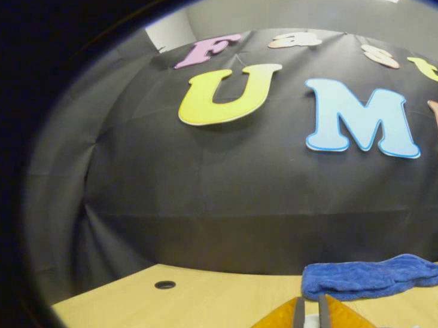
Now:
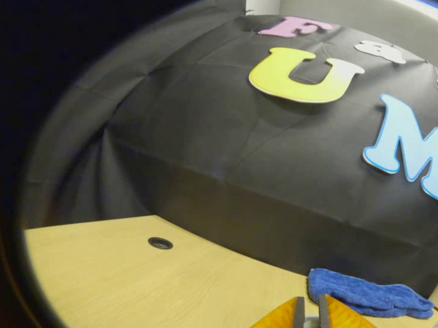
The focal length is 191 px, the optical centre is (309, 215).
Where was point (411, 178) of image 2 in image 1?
[366, 147]
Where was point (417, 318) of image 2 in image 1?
[428, 287]
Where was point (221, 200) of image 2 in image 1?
[201, 232]
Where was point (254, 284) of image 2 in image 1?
[250, 296]
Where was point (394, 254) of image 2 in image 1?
[383, 227]
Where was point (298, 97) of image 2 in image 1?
[227, 117]
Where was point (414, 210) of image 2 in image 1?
[383, 176]
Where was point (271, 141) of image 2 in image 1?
[220, 165]
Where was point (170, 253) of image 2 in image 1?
[174, 290]
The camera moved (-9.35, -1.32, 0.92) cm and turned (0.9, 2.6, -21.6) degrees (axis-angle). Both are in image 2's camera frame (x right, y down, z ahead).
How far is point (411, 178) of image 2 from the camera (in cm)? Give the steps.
Match in image 1: (366, 147)
Lens distortion: too large to triangulate
Depth by eye ≈ 49.9 cm
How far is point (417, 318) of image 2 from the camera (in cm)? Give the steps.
Match in image 1: (428, 287)
Lens distortion: too large to triangulate
Depth by eye ≈ 35.3 cm
